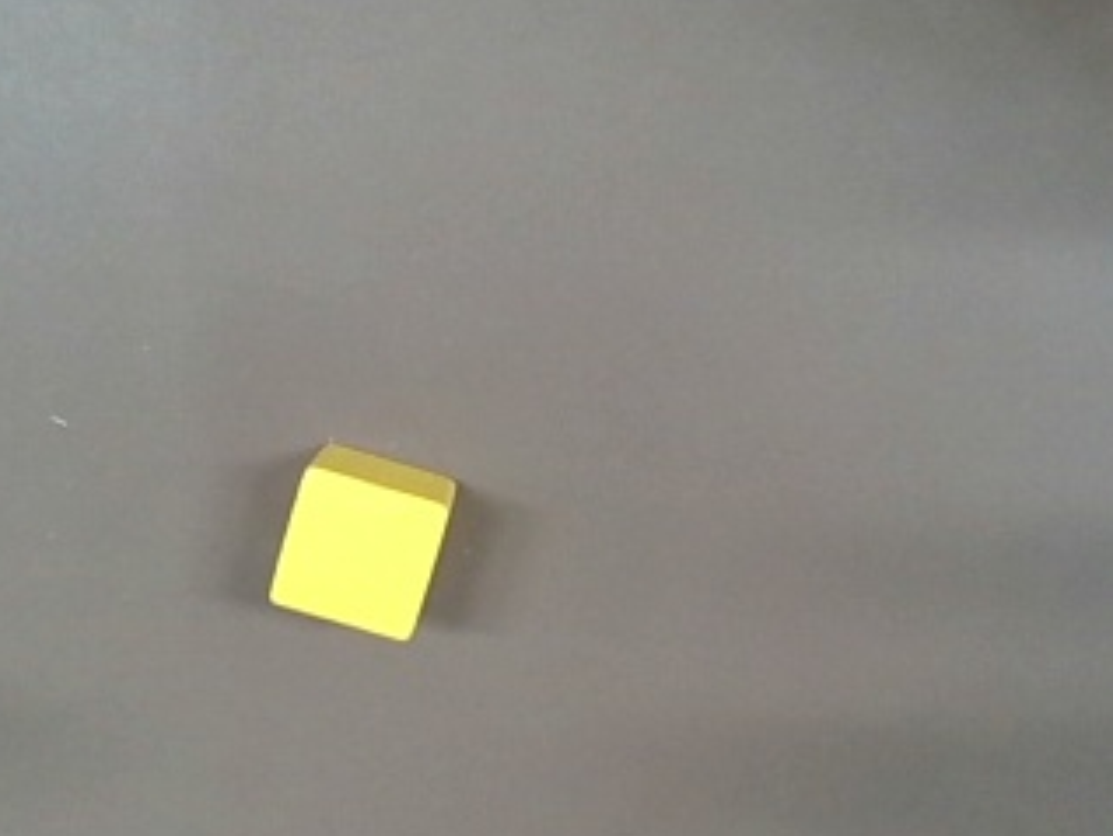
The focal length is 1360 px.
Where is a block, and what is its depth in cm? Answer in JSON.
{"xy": [365, 547], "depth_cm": 44.8}
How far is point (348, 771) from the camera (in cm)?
51.7
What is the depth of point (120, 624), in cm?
50.6
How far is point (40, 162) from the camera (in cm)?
46.9
